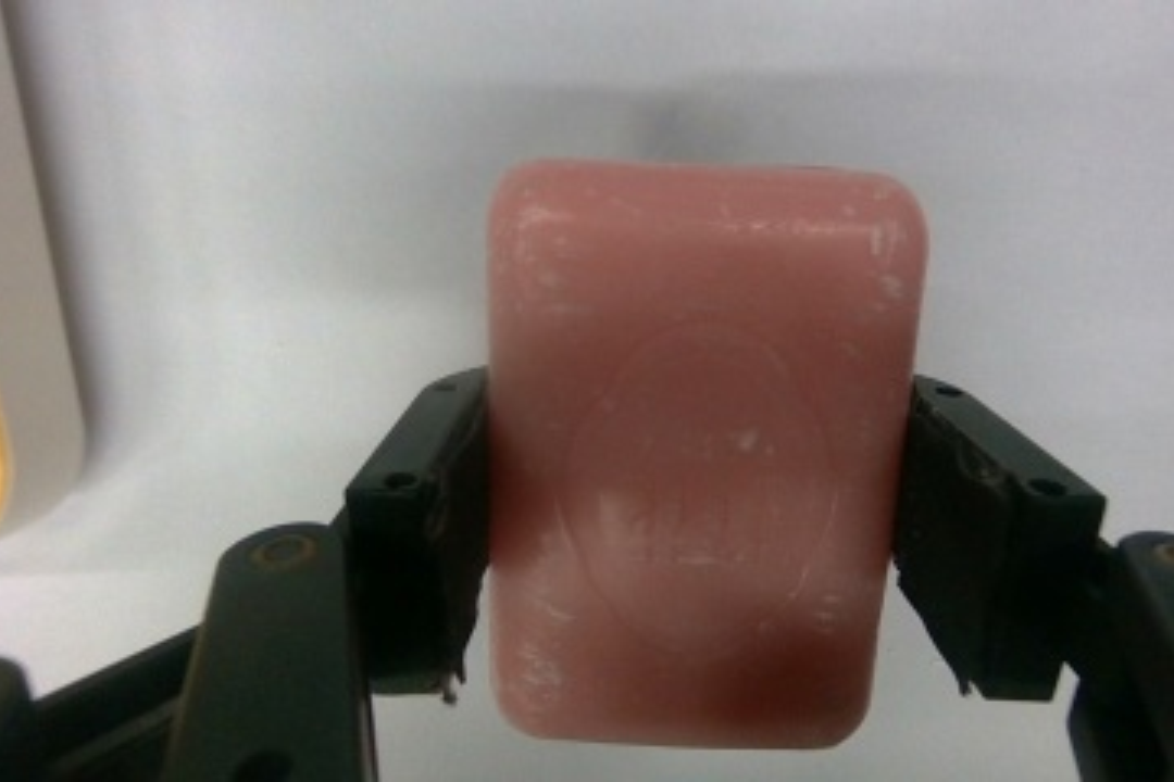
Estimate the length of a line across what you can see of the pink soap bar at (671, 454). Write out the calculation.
Actual size ≈ 4.7 cm
Edge pixels: (489, 448), (896, 462)
Size in the image = √((896 − 489)² + (462 − 448)²) = 407 px
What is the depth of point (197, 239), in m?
0.145
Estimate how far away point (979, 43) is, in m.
0.138
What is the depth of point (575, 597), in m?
0.081
